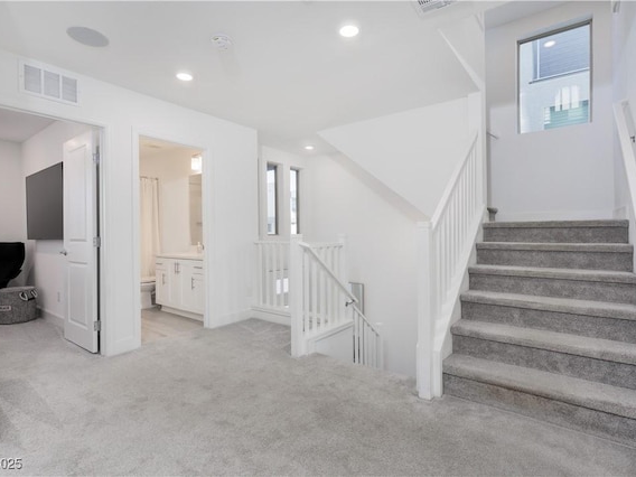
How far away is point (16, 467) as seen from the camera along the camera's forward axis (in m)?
1.70

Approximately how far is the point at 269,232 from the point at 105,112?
304cm

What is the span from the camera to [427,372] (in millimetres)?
2250

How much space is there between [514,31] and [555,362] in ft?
13.7

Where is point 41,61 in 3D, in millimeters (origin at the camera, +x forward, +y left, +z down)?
(2811, 2241, -1440)

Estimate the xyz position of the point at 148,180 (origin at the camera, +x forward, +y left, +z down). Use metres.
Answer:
(5.79, 2.83, -0.96)

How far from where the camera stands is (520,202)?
14.3 feet

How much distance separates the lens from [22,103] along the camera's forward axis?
8.98ft

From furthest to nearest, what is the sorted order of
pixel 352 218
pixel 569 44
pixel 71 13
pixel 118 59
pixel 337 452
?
pixel 352 218
pixel 569 44
pixel 118 59
pixel 71 13
pixel 337 452

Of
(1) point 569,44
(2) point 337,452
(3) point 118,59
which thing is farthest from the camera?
(1) point 569,44

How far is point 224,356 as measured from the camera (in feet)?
10.4

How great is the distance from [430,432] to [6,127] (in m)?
5.86

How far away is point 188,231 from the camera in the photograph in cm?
560

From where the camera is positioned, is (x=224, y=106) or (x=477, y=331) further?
(x=224, y=106)

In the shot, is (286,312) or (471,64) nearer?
(471,64)

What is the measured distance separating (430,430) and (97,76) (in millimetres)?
3802

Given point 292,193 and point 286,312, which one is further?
point 292,193

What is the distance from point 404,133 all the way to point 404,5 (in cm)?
202

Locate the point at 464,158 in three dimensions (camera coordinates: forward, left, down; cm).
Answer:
(292, -123, -67)

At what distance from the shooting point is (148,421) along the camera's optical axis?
2.08 meters

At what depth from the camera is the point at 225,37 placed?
8.40ft

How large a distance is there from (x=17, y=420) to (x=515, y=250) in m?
3.74

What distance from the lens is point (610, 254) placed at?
2.54 m
